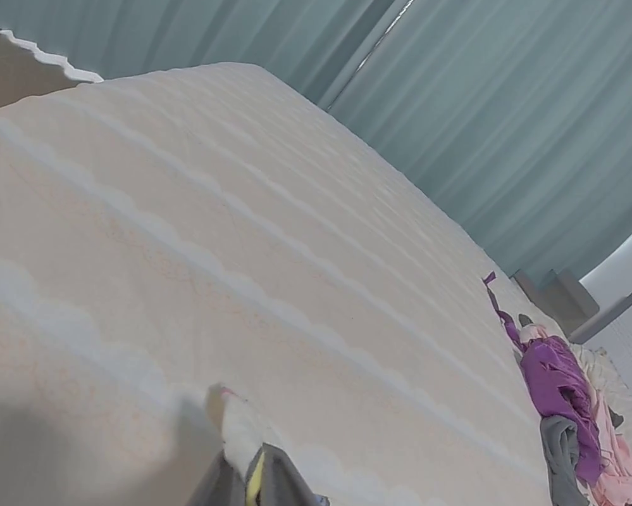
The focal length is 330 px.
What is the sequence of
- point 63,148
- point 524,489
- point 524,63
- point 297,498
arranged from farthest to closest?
point 524,63, point 524,489, point 63,148, point 297,498

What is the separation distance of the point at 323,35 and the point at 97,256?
4.219 feet

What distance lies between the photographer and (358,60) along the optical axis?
3.759 ft

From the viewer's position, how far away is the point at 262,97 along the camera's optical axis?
0.58 meters

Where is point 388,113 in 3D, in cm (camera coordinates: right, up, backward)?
(29.5, 54.6, -126.7)

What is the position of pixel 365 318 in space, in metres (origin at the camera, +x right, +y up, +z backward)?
(0.036, -0.046, -0.233)

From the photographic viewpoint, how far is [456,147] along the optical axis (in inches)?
53.11

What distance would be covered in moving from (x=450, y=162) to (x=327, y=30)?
72.7 centimetres

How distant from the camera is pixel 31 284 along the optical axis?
91 mm

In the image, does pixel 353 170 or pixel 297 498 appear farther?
pixel 353 170

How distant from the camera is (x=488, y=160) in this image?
4.530ft

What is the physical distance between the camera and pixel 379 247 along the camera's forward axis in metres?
0.36

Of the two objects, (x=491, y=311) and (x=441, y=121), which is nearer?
(x=491, y=311)

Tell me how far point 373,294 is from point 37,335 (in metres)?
0.23

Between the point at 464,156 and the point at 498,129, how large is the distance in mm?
184

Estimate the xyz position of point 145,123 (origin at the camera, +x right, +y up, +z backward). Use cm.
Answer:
(-13.3, 10.8, -23.3)

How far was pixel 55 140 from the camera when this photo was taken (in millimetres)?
152

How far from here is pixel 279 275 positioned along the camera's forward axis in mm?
200

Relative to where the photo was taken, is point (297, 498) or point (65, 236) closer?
point (297, 498)

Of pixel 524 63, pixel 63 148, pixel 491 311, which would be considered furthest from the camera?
pixel 524 63

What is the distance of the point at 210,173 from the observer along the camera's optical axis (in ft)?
0.78

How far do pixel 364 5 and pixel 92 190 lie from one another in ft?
4.23

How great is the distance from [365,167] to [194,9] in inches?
39.04
